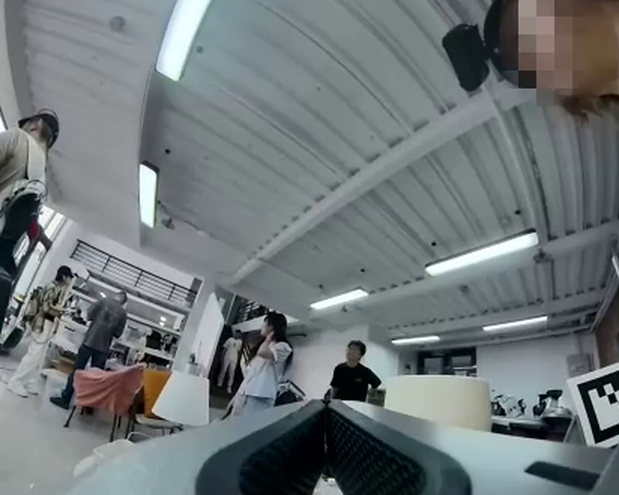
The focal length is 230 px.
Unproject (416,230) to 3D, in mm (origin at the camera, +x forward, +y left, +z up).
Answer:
(2581, -1278, 238)

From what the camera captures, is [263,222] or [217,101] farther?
[263,222]

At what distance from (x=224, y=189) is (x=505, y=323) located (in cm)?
501.8

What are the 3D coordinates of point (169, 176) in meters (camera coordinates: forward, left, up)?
(2.590, 1.712, 0.925)

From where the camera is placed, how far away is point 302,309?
212.37 inches

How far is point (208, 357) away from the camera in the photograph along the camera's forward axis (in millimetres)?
5706

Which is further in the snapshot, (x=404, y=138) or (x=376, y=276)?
(x=376, y=276)

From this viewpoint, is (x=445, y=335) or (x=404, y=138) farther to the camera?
(x=445, y=335)

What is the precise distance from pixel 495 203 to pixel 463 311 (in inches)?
117.86

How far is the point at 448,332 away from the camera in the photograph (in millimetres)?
4372

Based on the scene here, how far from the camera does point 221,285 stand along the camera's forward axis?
453.2 cm

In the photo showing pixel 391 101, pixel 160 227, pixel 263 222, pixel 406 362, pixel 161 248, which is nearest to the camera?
pixel 391 101

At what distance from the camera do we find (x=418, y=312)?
4.472 metres

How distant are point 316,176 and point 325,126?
535 mm

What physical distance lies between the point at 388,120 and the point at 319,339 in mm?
5614

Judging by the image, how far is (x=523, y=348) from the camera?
3.843 m

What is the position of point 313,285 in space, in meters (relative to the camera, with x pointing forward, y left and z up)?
(4.323, -0.069, -0.734)

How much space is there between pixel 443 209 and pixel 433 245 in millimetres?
651

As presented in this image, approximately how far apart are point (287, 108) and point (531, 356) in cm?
682.6

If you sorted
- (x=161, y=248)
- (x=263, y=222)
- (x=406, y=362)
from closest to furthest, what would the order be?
(x=263, y=222), (x=161, y=248), (x=406, y=362)

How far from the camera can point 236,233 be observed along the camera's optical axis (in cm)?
338.5

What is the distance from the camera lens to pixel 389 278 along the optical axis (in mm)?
3559

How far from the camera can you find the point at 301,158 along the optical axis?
85.29 inches
